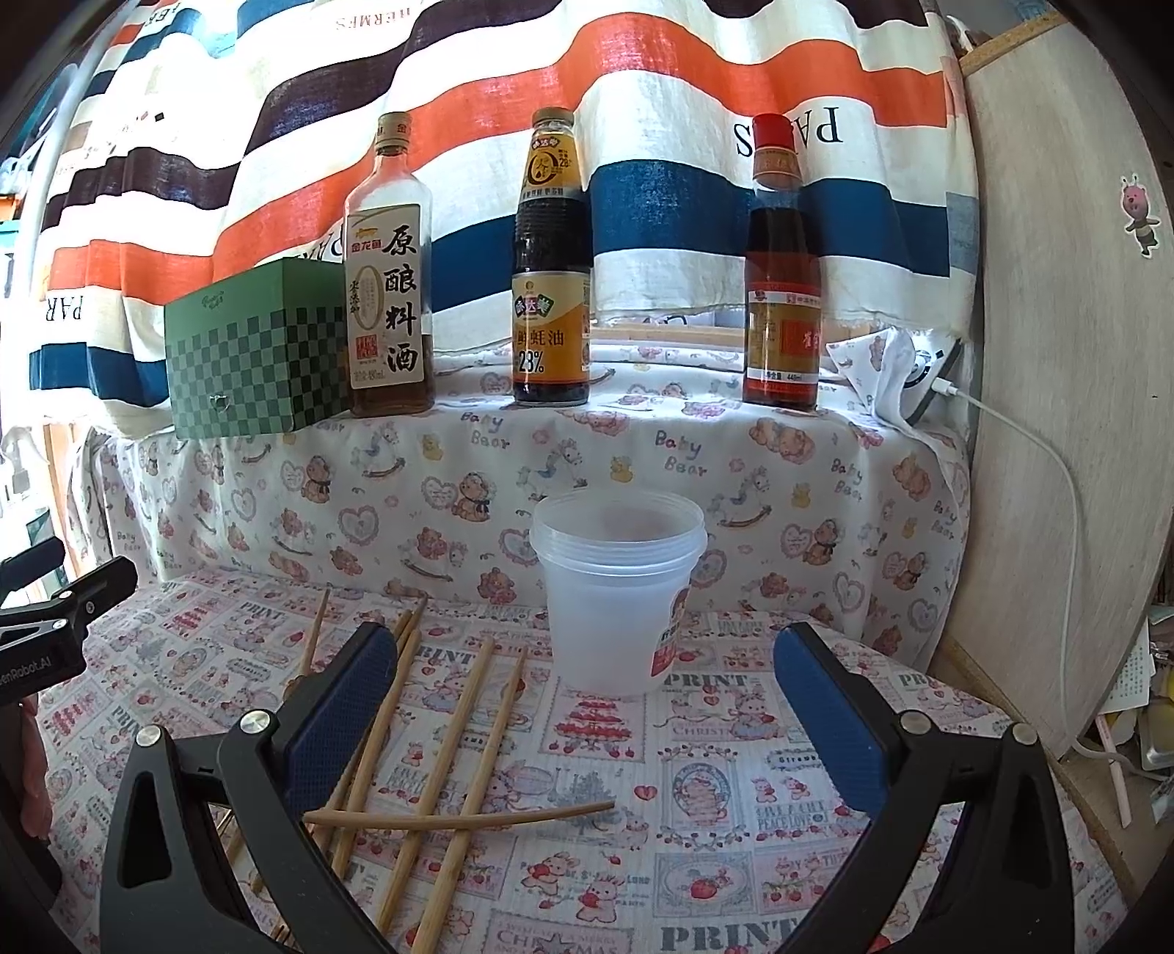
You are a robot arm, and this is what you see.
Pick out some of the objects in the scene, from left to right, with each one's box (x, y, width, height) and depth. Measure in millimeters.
- green checkered box: [164, 258, 185, 181], 259 mm
- wooden chopstick: [304, 800, 312, 31], 130 mm
- wooden chopstick: [332, 628, 89, 250], 167 mm
- wooden chopstick: [376, 639, 120, 296], 137 mm
- translucent plastic bucket: [531, 489, 176, 207], 210 mm
- red-capped sauce bottle: [743, 114, 79, 296], 288 mm

